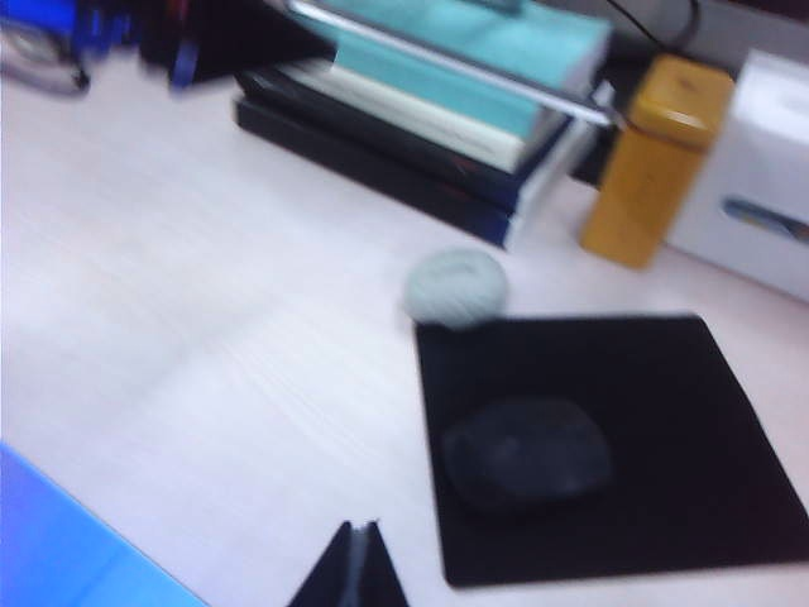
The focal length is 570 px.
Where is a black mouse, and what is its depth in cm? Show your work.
Location: (523, 454)
Edges: (447, 473), (601, 432)
Apparent span = √((601 - 447)² + (473 - 432)²) = 159 px
Physical span ≈ 9.7 cm
Depth = focal length · physical span / apparent span = 570 · 9.7 / 159 = 34.8 cm
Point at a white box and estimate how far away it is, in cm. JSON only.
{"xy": [742, 220], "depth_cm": 44.5}
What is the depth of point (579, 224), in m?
0.506
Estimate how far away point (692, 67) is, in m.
0.425
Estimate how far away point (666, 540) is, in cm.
32.6
